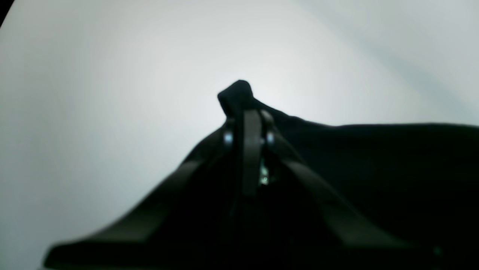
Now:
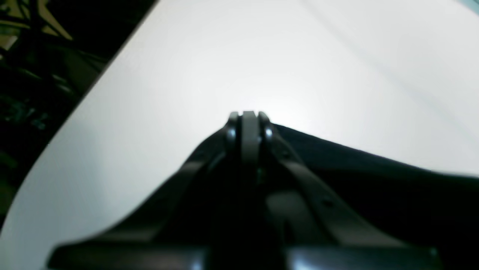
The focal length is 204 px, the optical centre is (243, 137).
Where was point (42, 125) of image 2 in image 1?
out of view
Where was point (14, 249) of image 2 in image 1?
out of view
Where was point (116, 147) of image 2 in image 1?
out of view
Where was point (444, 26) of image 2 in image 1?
out of view
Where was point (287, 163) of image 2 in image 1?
on the gripper
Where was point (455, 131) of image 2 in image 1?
out of view
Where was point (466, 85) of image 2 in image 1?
out of view
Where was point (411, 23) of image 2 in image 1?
out of view
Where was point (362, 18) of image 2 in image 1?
out of view
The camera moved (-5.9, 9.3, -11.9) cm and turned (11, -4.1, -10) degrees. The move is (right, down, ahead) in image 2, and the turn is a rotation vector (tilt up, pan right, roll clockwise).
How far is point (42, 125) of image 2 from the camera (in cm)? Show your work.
Match in image 1: out of view, so can't triangulate
Estimated depth ≈ 81.8 cm
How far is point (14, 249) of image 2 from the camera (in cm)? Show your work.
Match in image 1: out of view, so can't triangulate
Estimated depth ≈ 20.3 cm
